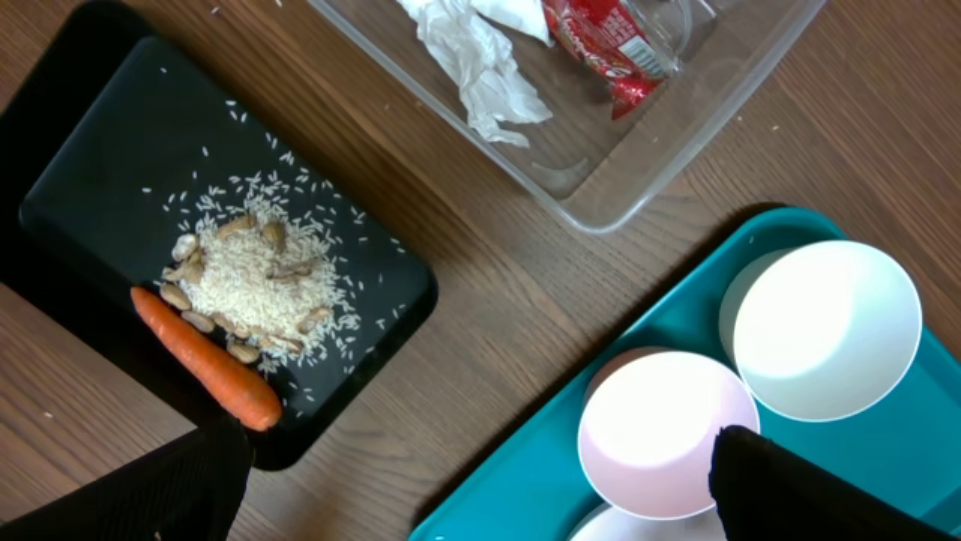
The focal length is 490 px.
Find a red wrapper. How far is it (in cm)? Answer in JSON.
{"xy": [595, 29], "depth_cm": 29.4}
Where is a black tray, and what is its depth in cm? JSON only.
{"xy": [114, 117], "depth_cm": 31.7}
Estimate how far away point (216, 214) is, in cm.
32.8
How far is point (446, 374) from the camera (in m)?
0.359
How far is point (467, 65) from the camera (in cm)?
27.5
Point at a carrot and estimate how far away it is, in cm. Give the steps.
Pixel: (234, 385)
Opposite edges: (136, 287), (273, 424)
Span in the image = sqrt((273 - 136)^2 + (424 - 287)^2) = 194 px
Actual span ≈ 13.3 cm
Distance from the camera = focal length * actual span / span in the image = 490 * 13.3 / 194 = 33.6 cm
